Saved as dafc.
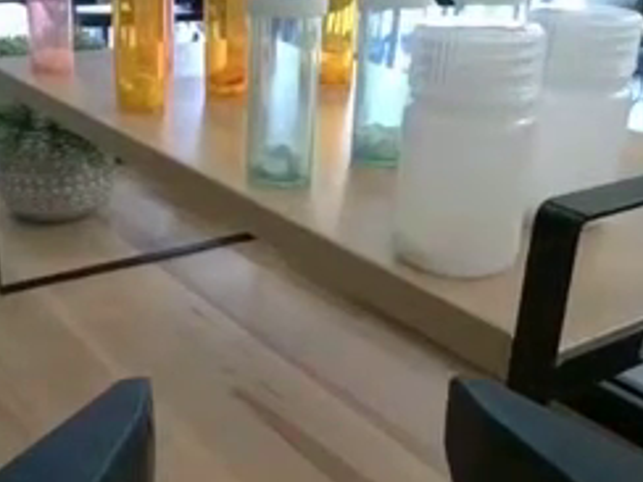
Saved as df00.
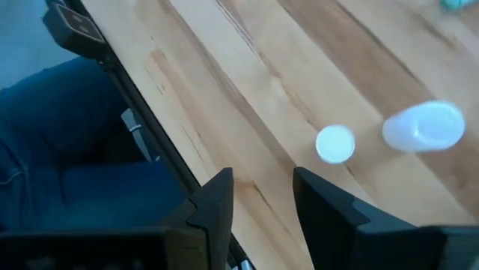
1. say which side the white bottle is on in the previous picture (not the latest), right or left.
right
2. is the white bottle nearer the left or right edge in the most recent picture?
right
